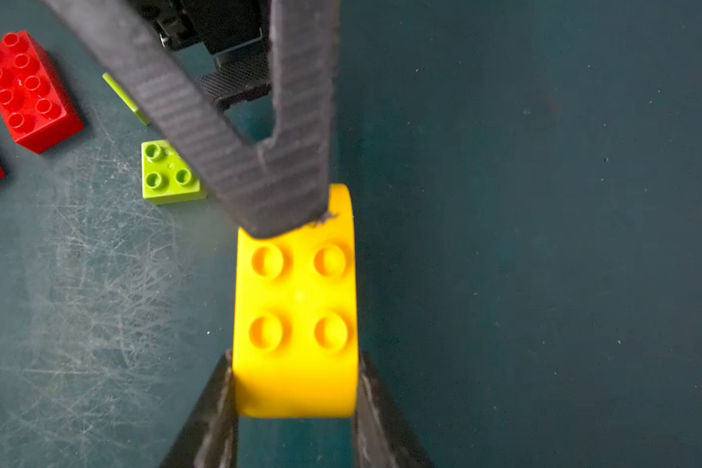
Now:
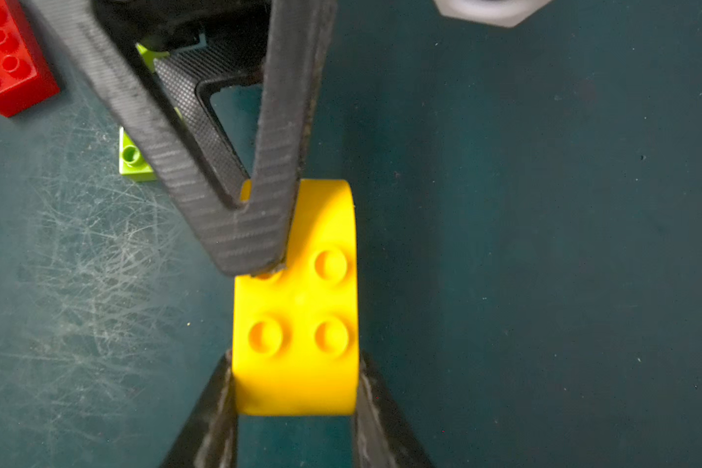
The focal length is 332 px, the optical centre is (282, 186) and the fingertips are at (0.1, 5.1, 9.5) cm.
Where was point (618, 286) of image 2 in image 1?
[594, 277]
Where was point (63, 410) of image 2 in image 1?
[95, 420]
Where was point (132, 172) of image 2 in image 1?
[153, 196]
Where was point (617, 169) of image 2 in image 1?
[584, 171]
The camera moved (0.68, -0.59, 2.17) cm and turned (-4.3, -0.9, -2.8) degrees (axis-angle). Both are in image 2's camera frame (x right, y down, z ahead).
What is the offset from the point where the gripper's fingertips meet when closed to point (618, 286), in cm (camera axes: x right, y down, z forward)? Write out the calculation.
Same point in image 1: (594, 277)
Lens distortion: small
With the camera's turn undone = (594, 277) rotated by (4.3, 0.9, 2.8) degrees = (594, 267)
Shift in x = 594 - 618 = -24 px
Pixels from centre = 594 - 282 = 312 px
Depth = (focal length * move right - pixels from centre * move ahead) / shift = (332 * 0.68 - 312 * 2.17) / (-24) = (225.76 - 677.04) / (-24) = -451.28 / (-24) = 18.8 cm
Right of the camera: about 19.0 cm
Down from the camera: about 5.3 cm
From the fingertips = (right, down, depth) - fingertips = (19.0, 5.3, 18.8) - (0.1, 5.1, 9.5) = (18.9, 0.2, 9.3) cm
Would closing now pinch that exact spot? no
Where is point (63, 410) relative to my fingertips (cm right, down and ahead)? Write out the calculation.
Same point in image 1: (95, 420)
Lens distortion: small
With the camera's turn undone = (95, 420) rotated by (4.3, 0.9, 2.8) degrees = (100, 374)
Shift in x = 100 - 63 = 37 px
Pixels from centre = 100 - 282 = -182 px
Depth = (focal length * move right - pixels from centre * move ahead) / shift = (332 * 0.68 - (-182) * 2.17) / 37 = (225.76 - (-394.94)) / 37 = 620.7 / 37 = 16.8 cm
Right of the camera: about -11.1 cm
Down from the camera: about 10.6 cm
From the fingertips = (right, down, depth) - fingertips = (-11.1, 10.6, 16.8) - (0.1, 5.1, 9.5) = (-11.2, 5.5, 7.3) cm
Would closing now pinch that exact spot? no
